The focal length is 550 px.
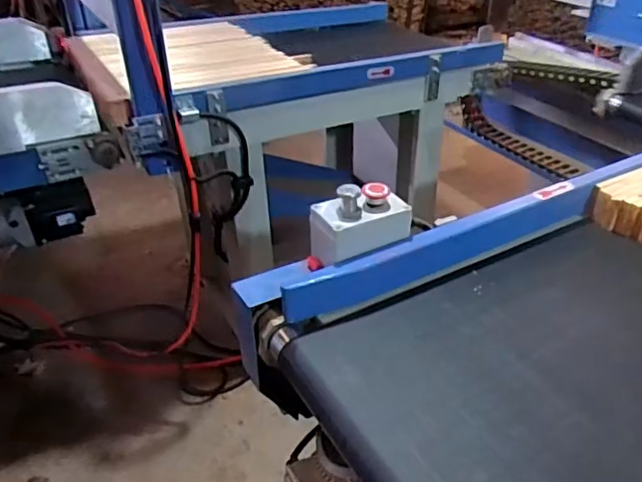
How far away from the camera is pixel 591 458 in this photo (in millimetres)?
546

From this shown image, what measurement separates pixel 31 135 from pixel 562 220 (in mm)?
1076

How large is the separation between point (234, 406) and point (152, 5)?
3.697 ft

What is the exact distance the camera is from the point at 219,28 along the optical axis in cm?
180.8

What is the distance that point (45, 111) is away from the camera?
1230mm

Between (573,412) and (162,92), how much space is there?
3.288 ft

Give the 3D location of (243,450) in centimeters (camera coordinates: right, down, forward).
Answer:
(-21.3, 59.6, 159.4)

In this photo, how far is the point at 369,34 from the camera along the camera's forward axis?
216.1cm

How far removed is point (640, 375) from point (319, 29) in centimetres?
177.4

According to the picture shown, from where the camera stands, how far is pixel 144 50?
1.174m

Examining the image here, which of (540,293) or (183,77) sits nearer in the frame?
(540,293)

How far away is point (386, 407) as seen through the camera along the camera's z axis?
2.032ft

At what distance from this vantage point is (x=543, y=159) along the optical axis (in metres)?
2.117

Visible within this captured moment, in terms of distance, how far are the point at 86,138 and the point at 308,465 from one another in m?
0.837

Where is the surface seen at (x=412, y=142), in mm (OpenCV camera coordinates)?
(299, -314, 1763)

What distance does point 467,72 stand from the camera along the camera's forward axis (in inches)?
65.49

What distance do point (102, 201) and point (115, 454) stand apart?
132.7 cm

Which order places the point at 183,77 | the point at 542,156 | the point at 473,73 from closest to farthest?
the point at 183,77, the point at 473,73, the point at 542,156

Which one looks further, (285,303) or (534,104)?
(534,104)

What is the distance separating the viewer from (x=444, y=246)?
31.72 inches

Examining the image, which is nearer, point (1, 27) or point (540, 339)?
point (540, 339)

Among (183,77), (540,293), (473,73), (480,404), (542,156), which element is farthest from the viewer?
(542,156)

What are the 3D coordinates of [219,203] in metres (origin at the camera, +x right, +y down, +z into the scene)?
(-0.318, -0.119, 1.853)
